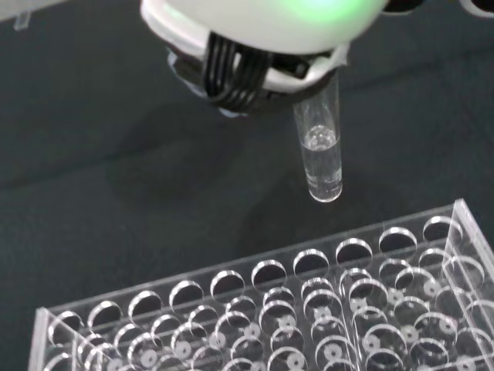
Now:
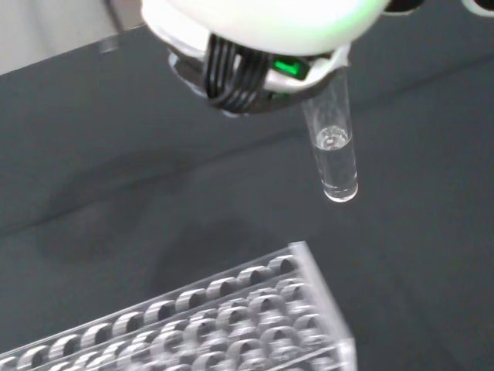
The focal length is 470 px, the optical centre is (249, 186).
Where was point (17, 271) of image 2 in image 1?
[88, 209]
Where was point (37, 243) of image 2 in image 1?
[111, 180]
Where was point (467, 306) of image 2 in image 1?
out of view
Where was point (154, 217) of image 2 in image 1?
[247, 161]
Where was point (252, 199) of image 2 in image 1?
[369, 148]
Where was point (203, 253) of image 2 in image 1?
[307, 208]
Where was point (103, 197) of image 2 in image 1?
[187, 135]
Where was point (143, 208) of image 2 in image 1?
[234, 150]
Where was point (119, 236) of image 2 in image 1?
[205, 179]
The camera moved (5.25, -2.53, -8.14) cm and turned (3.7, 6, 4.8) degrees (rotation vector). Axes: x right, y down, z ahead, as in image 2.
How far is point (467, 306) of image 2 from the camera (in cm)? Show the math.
Match in image 1: out of view, so can't triangulate
Estimated depth ≈ 37.1 cm
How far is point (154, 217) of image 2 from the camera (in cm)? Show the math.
Match in image 1: (247, 161)
Lens distortion: small
Corrected for the turn = (247, 161) rotated by (-3.7, -6, -4.8) degrees = (197, 194)
Disparity in x = 197 - 154 = 43 px
Pixels from centre = 197 - 249 = -52 px
Depth = (focal length * move right - pixels from centre * move ahead) / disparity = (470 * 5.25 - (-52) * (-8.14)) / 43 = (2467.5 - 423.28) / 43 = 2044.22 / 43 = 47.5 cm
